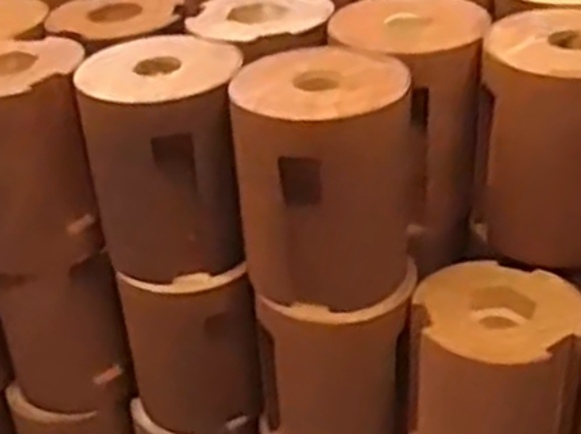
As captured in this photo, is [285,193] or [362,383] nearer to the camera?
[285,193]

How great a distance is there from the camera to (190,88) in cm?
40.7

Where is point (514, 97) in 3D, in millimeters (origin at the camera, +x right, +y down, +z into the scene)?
(100, -53, 413)

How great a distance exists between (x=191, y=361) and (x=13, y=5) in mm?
234

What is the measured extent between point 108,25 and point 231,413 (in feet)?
0.728

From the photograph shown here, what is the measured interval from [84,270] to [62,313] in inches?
1.13

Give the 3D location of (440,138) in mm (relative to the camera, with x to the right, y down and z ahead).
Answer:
(74, -39, 455)

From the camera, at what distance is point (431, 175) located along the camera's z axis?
0.463 meters

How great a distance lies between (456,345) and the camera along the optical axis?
1.299 ft

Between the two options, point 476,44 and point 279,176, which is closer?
point 279,176

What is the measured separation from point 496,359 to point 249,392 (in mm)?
156

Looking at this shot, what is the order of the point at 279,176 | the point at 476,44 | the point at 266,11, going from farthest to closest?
1. the point at 266,11
2. the point at 476,44
3. the point at 279,176

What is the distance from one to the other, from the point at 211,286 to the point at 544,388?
162mm

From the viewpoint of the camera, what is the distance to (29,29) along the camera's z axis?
0.481m

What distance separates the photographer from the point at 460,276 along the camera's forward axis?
0.438 metres

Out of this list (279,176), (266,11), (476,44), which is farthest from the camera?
(266,11)

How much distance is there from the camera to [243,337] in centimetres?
47.2

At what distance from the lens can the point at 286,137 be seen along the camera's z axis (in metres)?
0.376

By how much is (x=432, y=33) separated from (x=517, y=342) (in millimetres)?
152

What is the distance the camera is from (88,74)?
422 mm

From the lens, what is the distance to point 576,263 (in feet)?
1.454

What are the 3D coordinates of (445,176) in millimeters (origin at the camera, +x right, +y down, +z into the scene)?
(79, -20, 466)

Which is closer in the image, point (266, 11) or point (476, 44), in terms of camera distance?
point (476, 44)
